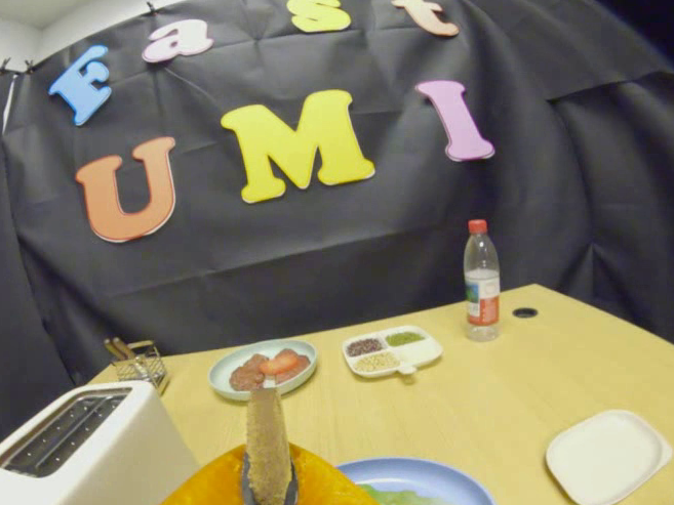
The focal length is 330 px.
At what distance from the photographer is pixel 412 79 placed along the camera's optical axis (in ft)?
2.786

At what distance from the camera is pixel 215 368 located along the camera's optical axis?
563mm

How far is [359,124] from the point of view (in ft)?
2.799

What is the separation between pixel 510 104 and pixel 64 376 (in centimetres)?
172.3

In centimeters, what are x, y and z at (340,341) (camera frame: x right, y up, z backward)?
(1.0, -21.5, -67.8)

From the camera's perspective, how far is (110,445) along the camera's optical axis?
138 mm

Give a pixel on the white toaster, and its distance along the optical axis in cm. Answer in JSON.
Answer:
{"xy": [83, 472], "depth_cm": 10.2}

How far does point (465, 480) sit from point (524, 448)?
106 millimetres

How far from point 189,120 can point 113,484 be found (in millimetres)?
961

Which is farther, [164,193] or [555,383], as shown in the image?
[164,193]

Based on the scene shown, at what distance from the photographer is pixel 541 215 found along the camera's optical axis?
0.888 meters

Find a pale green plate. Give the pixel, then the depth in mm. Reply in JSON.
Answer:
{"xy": [232, 367], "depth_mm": 582}

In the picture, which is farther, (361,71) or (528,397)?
(361,71)

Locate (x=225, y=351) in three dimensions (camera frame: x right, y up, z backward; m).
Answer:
(-0.259, -0.264, -0.708)

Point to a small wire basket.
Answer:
[140, 363]

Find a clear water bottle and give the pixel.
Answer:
(482, 283)

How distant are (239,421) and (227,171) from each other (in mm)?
701

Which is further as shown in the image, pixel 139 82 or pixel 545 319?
pixel 139 82

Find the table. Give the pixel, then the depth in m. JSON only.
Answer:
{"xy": [499, 416], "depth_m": 0.321}

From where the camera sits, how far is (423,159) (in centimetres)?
86.4

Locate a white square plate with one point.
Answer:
[607, 457]

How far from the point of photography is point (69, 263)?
0.738m

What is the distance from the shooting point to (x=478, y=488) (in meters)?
0.184
